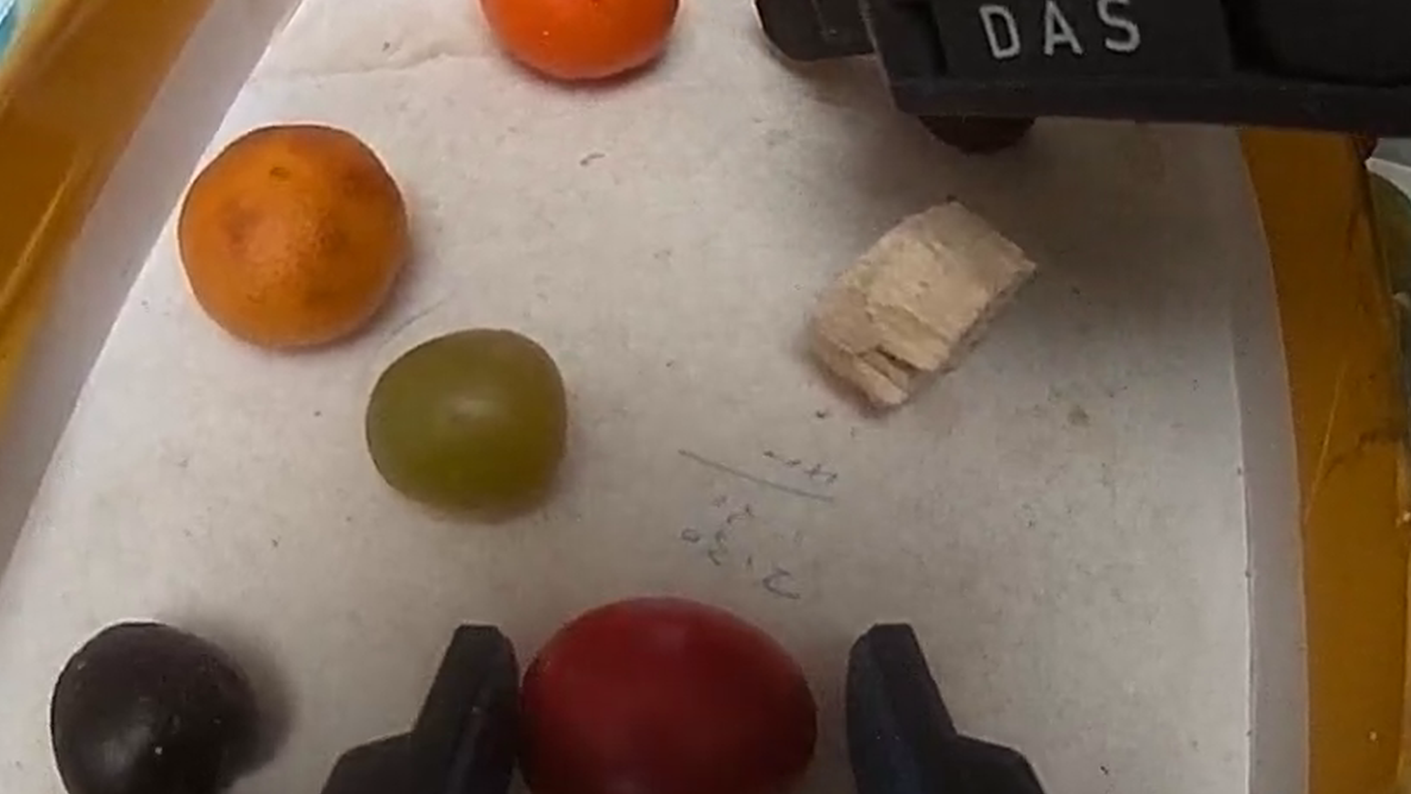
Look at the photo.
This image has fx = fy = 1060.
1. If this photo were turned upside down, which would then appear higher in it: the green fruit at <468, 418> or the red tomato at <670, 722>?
the red tomato
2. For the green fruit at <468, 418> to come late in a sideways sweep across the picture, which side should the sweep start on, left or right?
right
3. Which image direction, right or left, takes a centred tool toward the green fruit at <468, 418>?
left
